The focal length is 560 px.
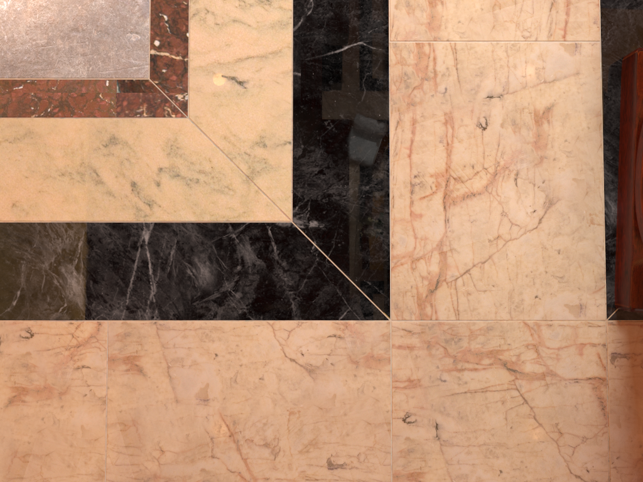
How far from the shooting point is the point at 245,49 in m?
1.32

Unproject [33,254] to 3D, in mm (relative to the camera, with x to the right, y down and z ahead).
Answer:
(-671, 83, 1297)

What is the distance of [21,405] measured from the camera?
128 cm

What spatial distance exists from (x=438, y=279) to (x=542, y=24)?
65 cm

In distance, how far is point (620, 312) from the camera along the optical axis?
129cm

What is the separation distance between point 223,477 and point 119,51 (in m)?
1.02

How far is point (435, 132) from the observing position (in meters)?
1.31

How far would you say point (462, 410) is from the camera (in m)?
1.28

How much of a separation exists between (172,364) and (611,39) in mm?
1282

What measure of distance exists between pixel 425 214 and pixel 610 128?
1.58 feet

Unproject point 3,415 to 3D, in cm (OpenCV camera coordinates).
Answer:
(-73, 45, 128)

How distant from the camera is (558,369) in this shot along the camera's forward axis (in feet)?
4.22

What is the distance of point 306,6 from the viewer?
1.32m

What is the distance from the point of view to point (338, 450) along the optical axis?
4.20 feet

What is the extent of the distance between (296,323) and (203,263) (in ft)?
0.85

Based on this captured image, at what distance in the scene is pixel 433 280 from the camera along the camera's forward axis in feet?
4.25

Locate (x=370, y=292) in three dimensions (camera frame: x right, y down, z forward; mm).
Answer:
(113, 172, 1294)

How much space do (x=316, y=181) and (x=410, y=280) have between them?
319 millimetres
